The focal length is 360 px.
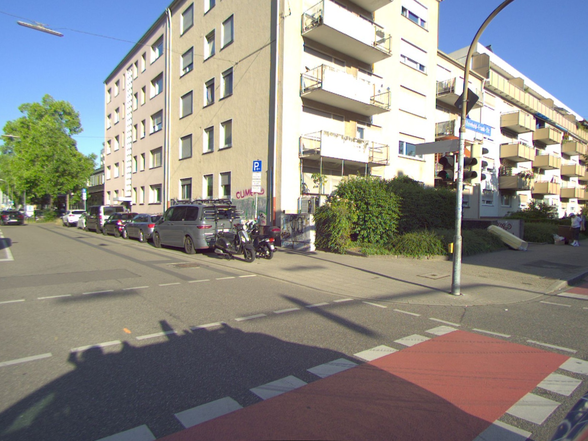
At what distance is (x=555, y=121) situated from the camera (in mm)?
41793

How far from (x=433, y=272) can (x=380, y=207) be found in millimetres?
4768

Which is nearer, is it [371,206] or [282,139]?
[371,206]

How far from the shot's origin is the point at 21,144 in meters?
53.4

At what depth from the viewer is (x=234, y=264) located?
36.3 feet

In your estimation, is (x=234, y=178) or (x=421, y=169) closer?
(x=234, y=178)

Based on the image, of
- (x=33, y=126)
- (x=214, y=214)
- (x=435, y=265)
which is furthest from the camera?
(x=33, y=126)

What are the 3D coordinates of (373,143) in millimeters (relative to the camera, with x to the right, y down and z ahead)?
(4444, -4169, 20359)

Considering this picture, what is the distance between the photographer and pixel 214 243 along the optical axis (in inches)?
485

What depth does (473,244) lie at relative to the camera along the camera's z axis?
1347cm

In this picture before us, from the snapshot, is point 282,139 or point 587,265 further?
point 282,139

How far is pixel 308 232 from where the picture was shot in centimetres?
1447

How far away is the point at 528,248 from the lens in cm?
1539

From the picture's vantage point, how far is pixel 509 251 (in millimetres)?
14308

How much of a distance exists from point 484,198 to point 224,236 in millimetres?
26061

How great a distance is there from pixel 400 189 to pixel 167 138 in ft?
61.9

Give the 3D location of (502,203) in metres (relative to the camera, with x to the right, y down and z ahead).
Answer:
(18.94, -1.48, 32.81)

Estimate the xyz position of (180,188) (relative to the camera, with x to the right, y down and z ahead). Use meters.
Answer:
(-7.87, -2.13, 25.33)

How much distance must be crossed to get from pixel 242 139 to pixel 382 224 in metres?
8.80

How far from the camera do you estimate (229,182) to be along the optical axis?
20.1m

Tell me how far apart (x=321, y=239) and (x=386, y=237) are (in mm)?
2639

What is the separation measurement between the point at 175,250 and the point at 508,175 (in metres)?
29.9

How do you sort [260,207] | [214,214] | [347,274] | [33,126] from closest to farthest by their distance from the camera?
[347,274] < [214,214] < [260,207] < [33,126]
